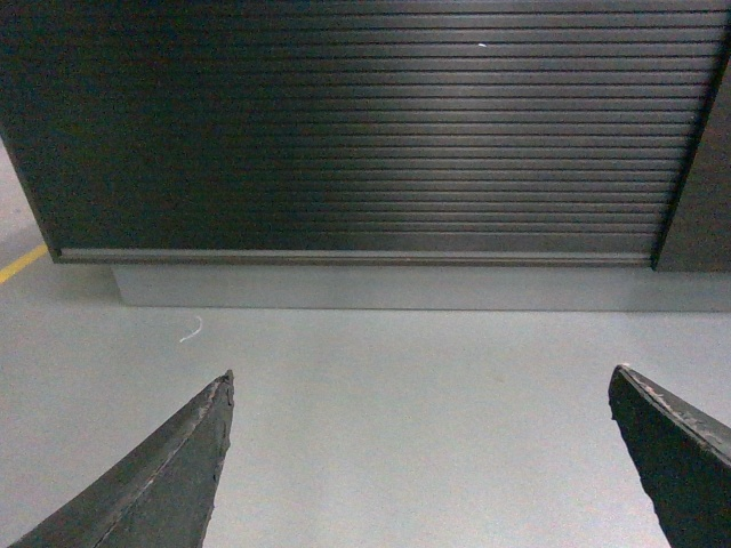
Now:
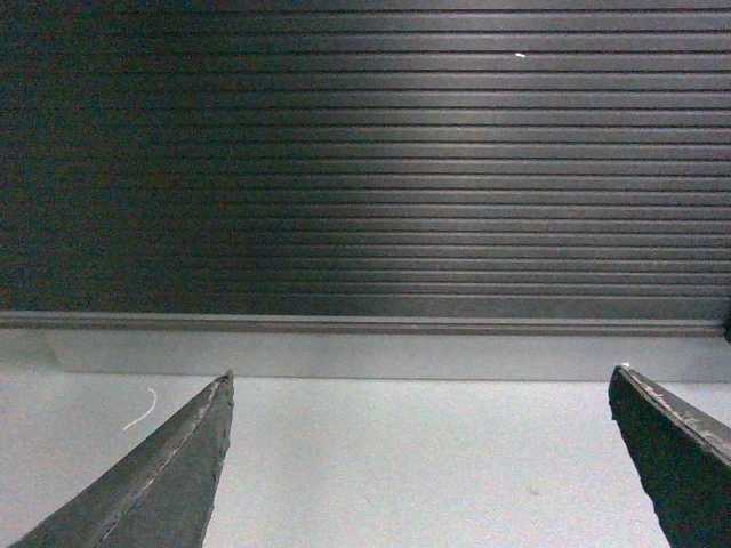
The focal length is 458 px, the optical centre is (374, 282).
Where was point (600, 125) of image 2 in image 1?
[546, 94]
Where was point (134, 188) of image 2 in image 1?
[191, 146]
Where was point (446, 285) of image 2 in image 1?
[432, 224]
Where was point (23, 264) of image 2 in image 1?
[98, 209]
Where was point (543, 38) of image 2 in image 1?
[501, 29]
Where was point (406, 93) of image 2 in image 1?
[400, 70]
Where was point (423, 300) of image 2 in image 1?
[415, 237]
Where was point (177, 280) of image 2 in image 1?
[220, 221]
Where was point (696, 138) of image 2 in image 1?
[618, 105]
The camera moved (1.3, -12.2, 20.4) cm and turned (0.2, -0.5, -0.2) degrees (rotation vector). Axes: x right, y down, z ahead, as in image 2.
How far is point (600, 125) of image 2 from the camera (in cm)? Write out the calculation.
Same point in image 1: (546, 94)
Lens distortion: small
Without the rotation = (546, 94) rotated by (-0.2, 0.5, 0.2) degrees = (551, 96)
Shift in x = 551 - 600 = -49 px
Pixels from centre = 551 - 374 = 177 px
Depth = (focal length * move right - pixels from centre * move ahead) / shift = (458 * 1.3 - 177 * 20.4) / (-49) = (595.4 - 3610.8) / (-49) = -3015.4 / (-49) = 61.5 cm
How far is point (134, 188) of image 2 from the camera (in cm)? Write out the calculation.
Same point in image 1: (191, 146)
Lens distortion: small
Without the rotation = (191, 146) rotated by (-0.2, 0.5, 0.2) degrees = (196, 148)
Shift in x = 196 - 134 = 62 px
Pixels from centre = 196 - 374 = -178 px
Depth = (focal length * move right - pixels from centre * move ahead) / shift = (458 * 1.3 - (-178) * 20.4) / 62 = (595.4 - (-3631.2)) / 62 = 4226.6 / 62 = 68.2 cm
